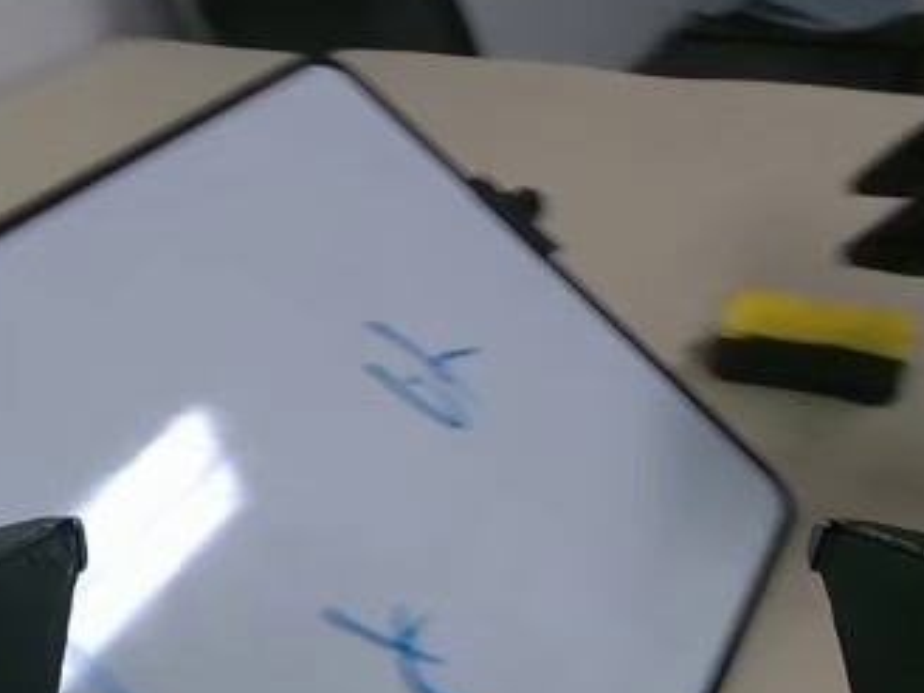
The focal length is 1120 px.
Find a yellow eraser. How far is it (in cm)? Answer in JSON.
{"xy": [877, 331], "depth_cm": 40.1}
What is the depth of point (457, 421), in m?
0.284
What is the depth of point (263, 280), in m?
0.277
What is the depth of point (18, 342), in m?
0.236
